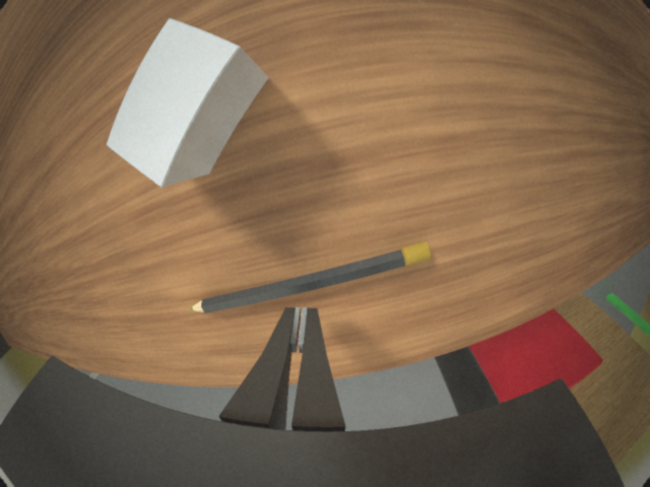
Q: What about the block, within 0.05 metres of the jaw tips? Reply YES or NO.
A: NO
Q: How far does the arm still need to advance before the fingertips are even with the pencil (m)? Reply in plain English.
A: The approach depth from the fingertips to the pencil is about 0.011 metres.
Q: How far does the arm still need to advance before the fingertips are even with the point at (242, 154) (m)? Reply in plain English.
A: Along the tool axis, the point at (242, 154) sits beyond the tool tip by 0.022 metres.
